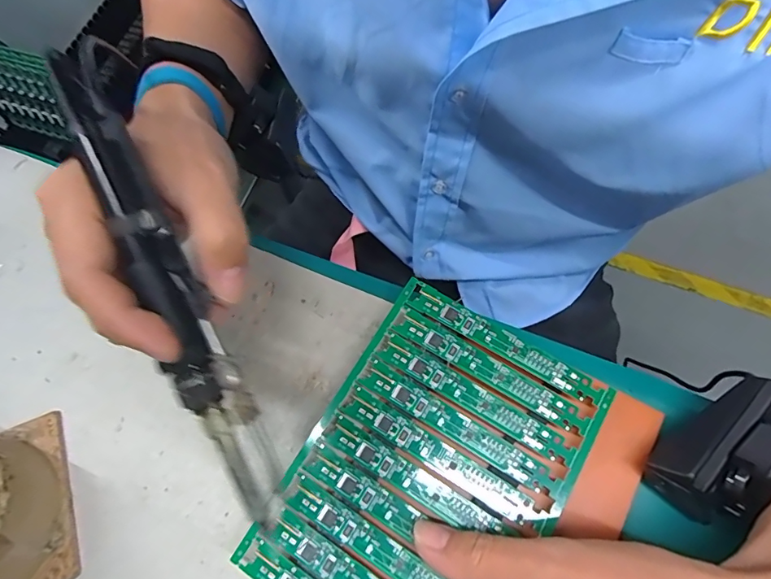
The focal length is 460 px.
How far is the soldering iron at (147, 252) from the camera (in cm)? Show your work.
Edges: (86, 35), (269, 530)
Physical span across the line of sight ≈ 22.0 cm
Span in the image = √((269 − 86)² + (530 − 35)²) = 528 px
Distance from the camera = focal length × physical span ÷ span in the image = 460 × 22.0 ÷ 528 = 19.2 cm
